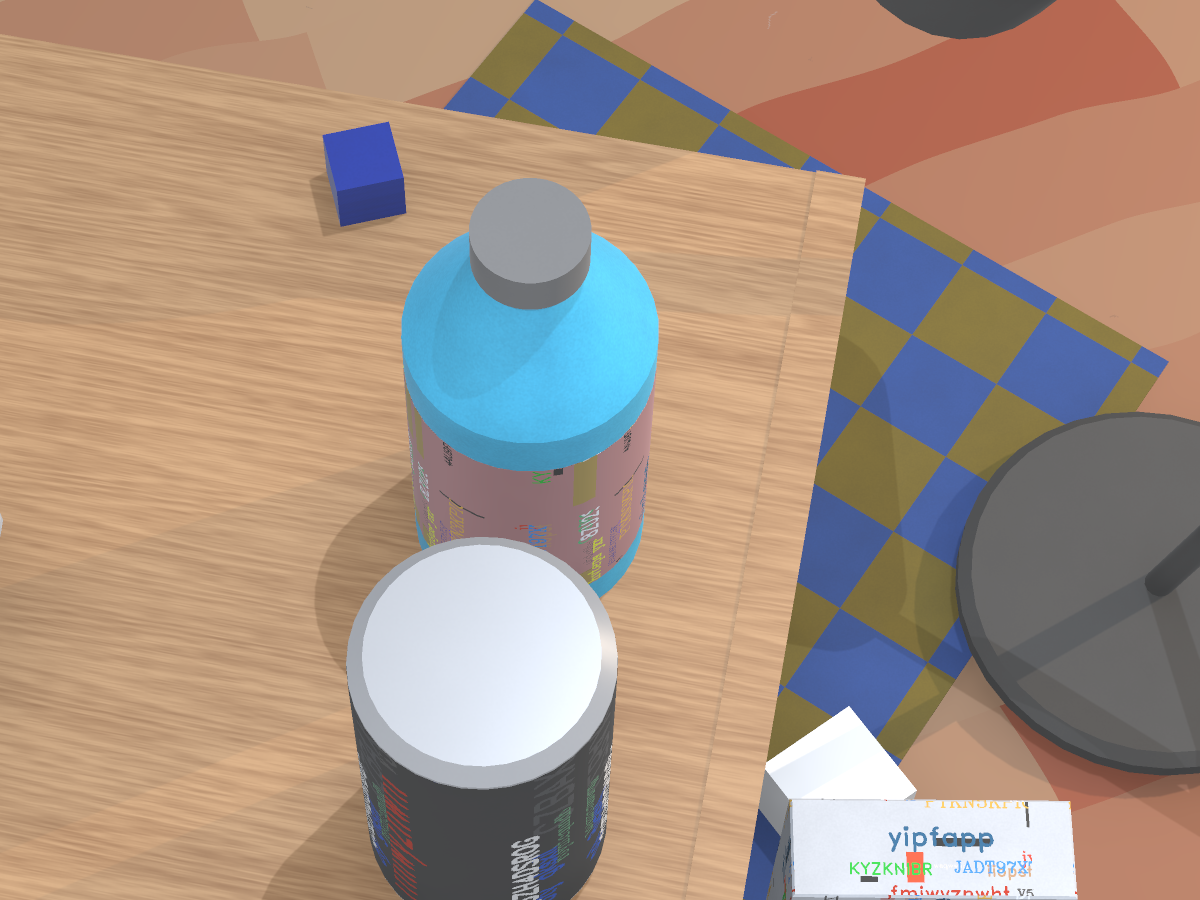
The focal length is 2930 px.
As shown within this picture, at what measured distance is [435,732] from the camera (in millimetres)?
700

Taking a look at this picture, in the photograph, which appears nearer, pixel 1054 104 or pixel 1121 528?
pixel 1121 528

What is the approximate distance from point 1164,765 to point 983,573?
10.7 centimetres

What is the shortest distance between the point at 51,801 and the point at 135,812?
24mm

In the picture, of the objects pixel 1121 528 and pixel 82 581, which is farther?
pixel 1121 528

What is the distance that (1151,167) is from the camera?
131.7 centimetres

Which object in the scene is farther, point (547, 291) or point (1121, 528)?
point (1121, 528)

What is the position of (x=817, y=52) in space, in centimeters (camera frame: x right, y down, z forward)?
(9.9, -18.2, 134.1)

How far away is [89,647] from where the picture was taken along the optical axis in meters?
0.839

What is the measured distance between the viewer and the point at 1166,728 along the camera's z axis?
1.176 m

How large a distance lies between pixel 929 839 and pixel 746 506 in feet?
0.548

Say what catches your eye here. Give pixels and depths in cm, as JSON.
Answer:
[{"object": "block", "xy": [364, 174], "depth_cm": 88.8}, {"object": "bottle", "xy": [532, 384], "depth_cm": 73.6}]

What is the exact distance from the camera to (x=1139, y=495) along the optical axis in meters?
1.222

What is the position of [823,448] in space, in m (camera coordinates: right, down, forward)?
(0.095, -0.001, 1.249)

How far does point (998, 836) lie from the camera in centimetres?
97.0

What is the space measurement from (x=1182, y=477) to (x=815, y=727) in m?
0.189

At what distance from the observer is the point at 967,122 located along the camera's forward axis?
1.326 meters

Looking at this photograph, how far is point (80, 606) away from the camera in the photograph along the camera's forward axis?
2.771 ft
